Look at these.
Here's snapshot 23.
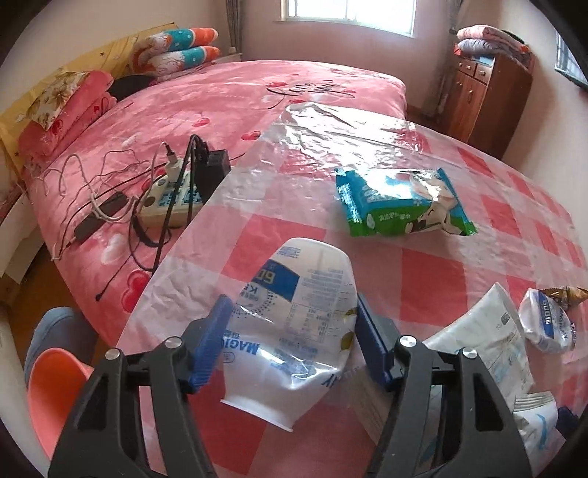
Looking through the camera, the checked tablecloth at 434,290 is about 126 mm away.
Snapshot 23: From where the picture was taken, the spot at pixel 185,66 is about 1205 mm away.
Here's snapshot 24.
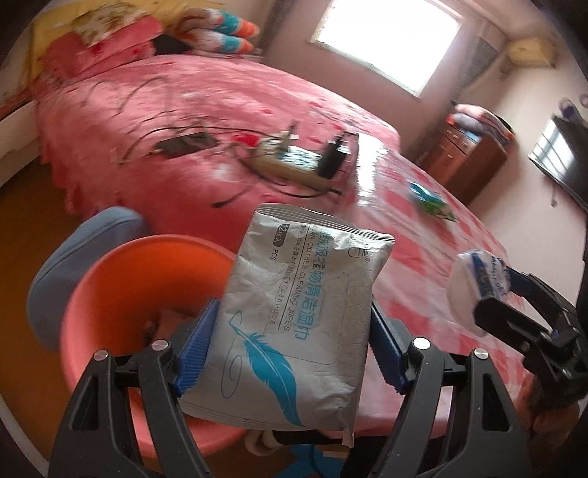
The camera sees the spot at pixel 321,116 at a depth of 788 mm.
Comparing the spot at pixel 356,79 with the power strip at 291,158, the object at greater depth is the spot at pixel 356,79.
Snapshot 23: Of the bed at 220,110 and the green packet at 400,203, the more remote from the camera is the bed.
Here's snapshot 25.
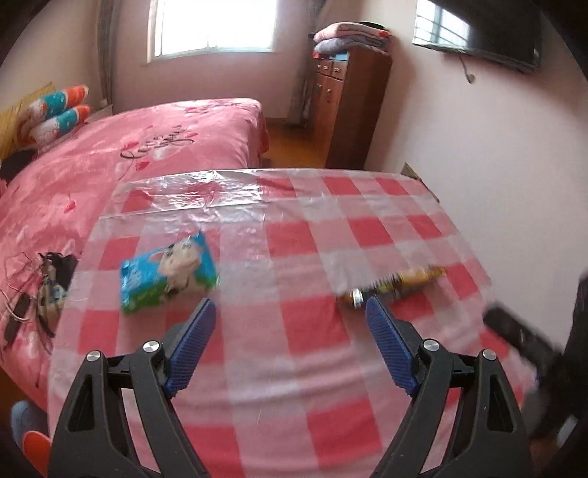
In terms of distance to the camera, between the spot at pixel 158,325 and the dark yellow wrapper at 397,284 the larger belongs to the dark yellow wrapper at 397,284.
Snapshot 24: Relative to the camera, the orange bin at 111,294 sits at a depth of 181 mm.
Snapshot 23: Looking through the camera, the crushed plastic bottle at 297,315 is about 99 mm away.
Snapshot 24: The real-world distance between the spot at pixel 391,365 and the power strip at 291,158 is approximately 416 mm.
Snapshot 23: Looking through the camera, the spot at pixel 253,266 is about 141 mm away.
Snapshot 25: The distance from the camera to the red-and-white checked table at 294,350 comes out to 180 mm.
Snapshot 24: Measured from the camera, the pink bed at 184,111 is 490 mm away.
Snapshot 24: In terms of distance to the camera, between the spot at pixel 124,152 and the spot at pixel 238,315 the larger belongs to the spot at pixel 124,152.
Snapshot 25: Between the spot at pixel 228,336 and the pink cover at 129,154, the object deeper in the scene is the pink cover at 129,154.
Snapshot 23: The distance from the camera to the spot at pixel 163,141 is 479 mm.
